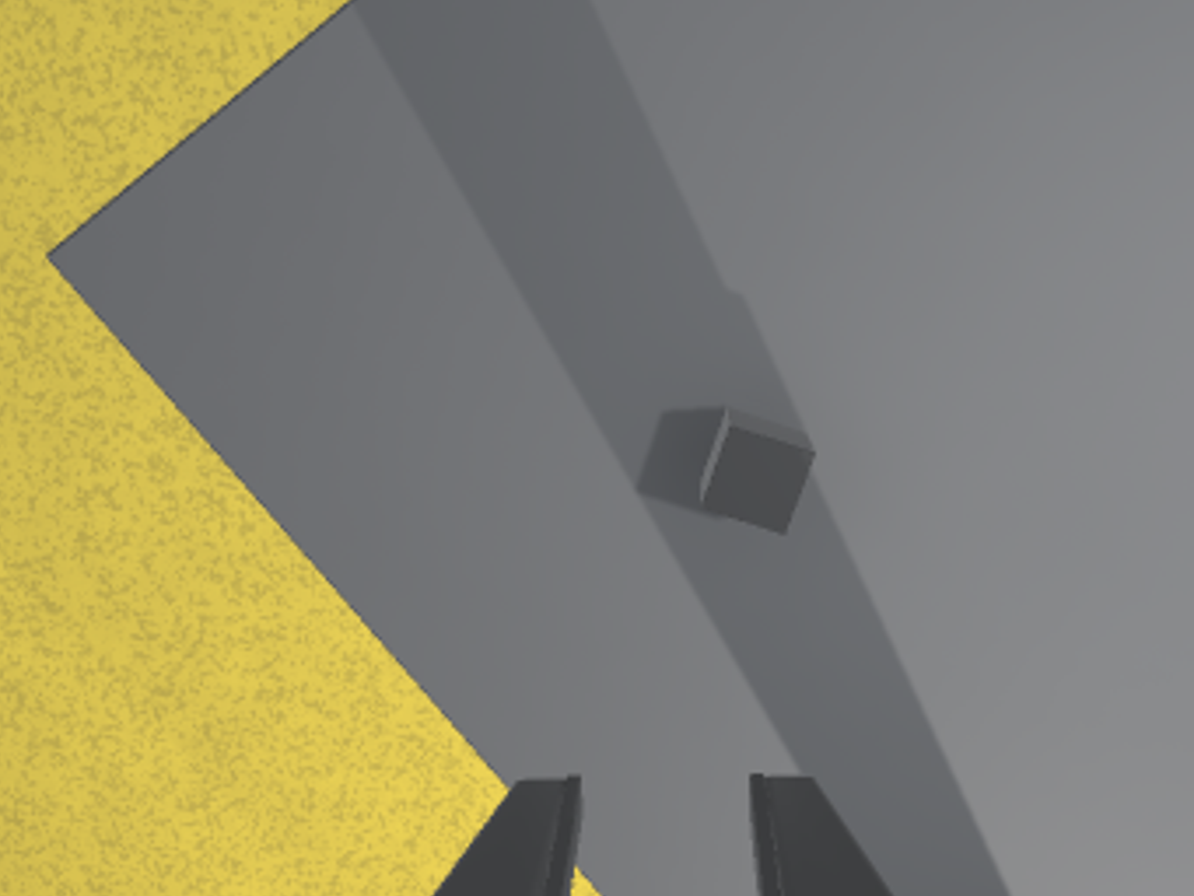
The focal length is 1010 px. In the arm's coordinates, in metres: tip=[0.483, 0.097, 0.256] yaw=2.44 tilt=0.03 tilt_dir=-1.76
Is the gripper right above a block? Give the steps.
Block: at (758, 470)
Spot straight below the gripper: (686, 412)
Gap right in the image ≈ 0.025 m
Gap up in the image ≈ -0.014 m
Image right, in the arm's axes = (cos(yaw), sin(yaw)) = (cos(2.44), sin(2.44)) = (-0.764, 0.645)
Image up, in the arm's axes = (-sin(yaw), cos(yaw)) = (-0.645, -0.764)
Move = gap right * image right + gap up * image up = 0.025 * (-0.764, 0.645) + (-0.014) * (-0.645, -0.764) = (-0.010, 0.027) m
Target = tip + move = (0.483, 0.097) + (-0.010, 0.027) = (0.473, 0.124) m
Length of the move = sqrt((-0.010)^2 + 0.027^2) = 0.029 m
Lined up (within 0.02 m)? 0.029 >= 0.02, so no
